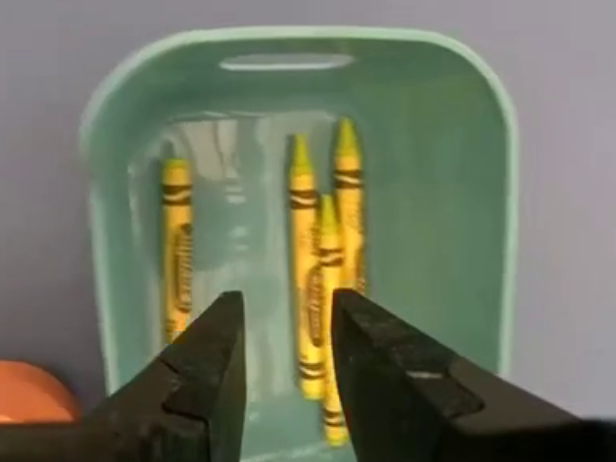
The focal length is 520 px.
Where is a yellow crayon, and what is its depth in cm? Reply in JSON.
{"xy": [306, 275], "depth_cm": 17.4}
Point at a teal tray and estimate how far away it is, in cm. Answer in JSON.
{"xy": [221, 90], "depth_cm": 15.6}
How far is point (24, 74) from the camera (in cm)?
15.2
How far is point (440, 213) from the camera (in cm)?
14.9
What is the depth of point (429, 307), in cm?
16.0
